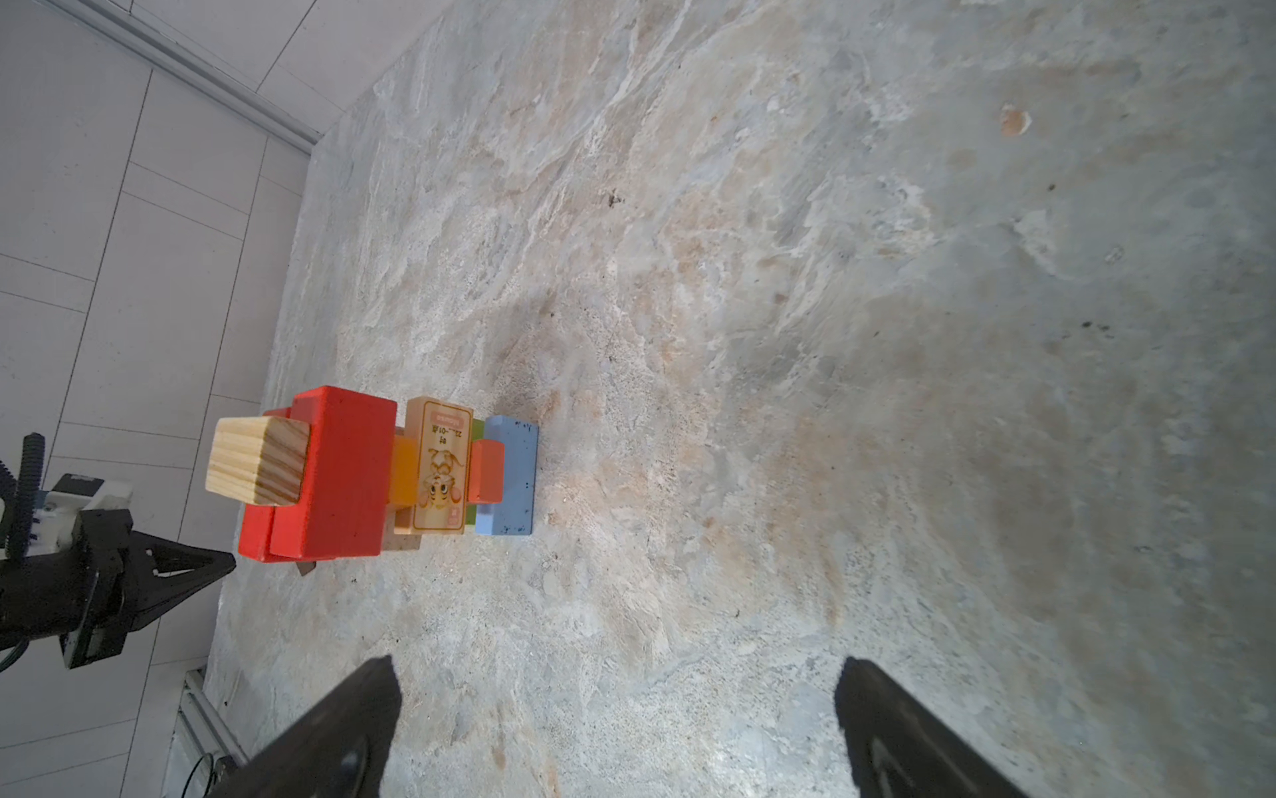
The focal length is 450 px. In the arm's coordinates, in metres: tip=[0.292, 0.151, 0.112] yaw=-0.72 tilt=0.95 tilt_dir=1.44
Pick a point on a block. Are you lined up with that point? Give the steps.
Block: pixel (259, 447)
Spot straight below the gripper: (770, 631)
Error right in the image ≈ -0.127 m
Error up in the image ≈ 0.061 m
Image right, in the arm's axes = (cos(yaw), sin(yaw)) = (cos(-0.72), sin(-0.72)) = (0.752, -0.659)
Image up, in the arm's axes = (-sin(yaw), cos(yaw)) = (0.659, 0.752)
Move = error right × image right + error up × image up = -0.127 × (0.752, -0.659) + 0.061 × (0.659, 0.752) = (-0.055, 0.130) m
Target = tip + move = (0.292, 0.151) + (-0.055, 0.130) = (0.237, 0.281) m
Length of the move = √((-0.055)² + 0.130²) = 0.141 m
Lined up (within 0.02 m)? 0.141 ≥ 0.02, so no
